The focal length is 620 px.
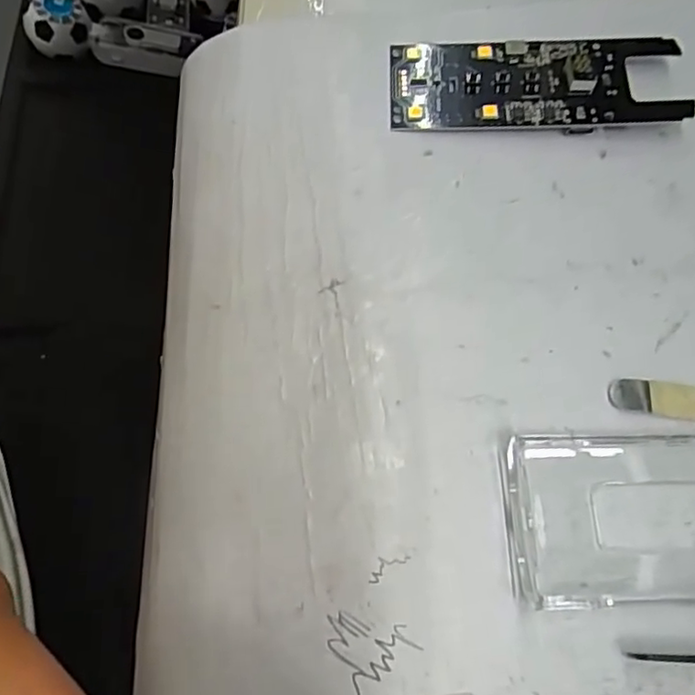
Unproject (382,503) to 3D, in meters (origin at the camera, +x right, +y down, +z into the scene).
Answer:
(0.009, 0.042, 0.166)

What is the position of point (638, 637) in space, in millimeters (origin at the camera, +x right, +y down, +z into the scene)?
(74, 74, 158)

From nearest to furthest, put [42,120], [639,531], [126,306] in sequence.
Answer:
[639,531], [42,120], [126,306]

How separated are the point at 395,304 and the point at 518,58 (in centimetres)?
10.9

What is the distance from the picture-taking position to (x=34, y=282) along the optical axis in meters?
0.654

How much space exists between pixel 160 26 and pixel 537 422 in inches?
25.78

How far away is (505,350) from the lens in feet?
0.608

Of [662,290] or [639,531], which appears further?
[662,290]

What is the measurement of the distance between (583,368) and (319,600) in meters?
0.101

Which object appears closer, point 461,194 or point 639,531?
point 639,531

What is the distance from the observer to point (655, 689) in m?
0.154

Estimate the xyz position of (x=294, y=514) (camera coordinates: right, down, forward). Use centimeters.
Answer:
(-1.4, 4.4, 16.4)

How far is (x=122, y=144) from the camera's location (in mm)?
589

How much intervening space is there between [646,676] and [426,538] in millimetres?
63

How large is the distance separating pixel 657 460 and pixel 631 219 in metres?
0.079

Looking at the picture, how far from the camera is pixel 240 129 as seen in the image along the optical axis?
0.220 m

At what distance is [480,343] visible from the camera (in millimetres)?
186

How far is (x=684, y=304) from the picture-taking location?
0.633 feet

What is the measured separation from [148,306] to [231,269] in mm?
514

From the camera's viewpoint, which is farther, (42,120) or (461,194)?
(42,120)

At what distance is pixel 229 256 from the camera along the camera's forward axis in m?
0.197

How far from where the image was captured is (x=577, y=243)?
0.198 meters

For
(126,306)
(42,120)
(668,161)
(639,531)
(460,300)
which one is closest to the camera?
(639,531)
